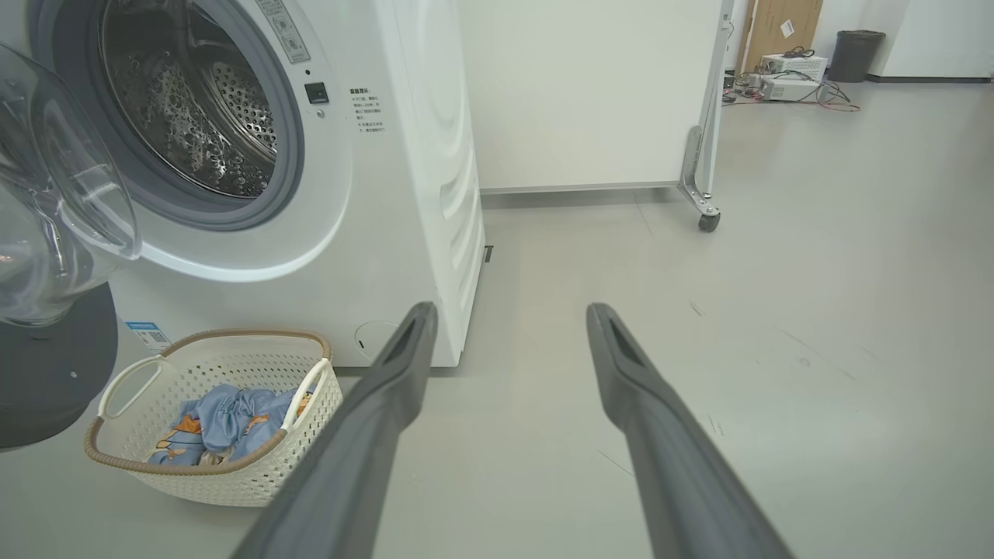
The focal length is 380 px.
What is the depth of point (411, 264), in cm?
52.2
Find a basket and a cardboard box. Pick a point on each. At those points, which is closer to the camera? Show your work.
Basket: at (277, 359), depth ≈ 61.3 cm
Cardboard box: at (781, 20), depth ≈ 222.4 cm
Compare the depths: 61.3 < 222.4
Closer to the camera: basket
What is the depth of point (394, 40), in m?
0.392
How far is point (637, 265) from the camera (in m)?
0.893
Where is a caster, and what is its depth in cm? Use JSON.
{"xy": [709, 220], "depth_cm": 96.6}
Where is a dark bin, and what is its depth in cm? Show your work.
Location: (857, 43)
Edges: (834, 51), (872, 60)
Size in the image = √((872 - 834)² + (60 - 51)²) = 39 px
Actual size ≈ 21.9 cm
Distance = focal length × actual size / size in the image = 380 × 21.9 / 39 = 213.4 cm
